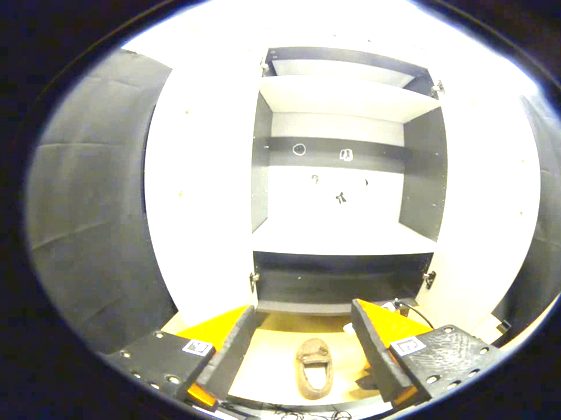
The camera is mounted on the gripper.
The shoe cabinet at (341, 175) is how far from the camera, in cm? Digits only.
60.8

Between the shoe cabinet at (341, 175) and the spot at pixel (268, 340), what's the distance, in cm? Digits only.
61.5

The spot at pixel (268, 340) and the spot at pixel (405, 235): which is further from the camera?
spot at pixel (405, 235)

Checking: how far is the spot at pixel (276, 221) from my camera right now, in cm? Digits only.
64.5

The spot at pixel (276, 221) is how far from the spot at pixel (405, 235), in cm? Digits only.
42.7

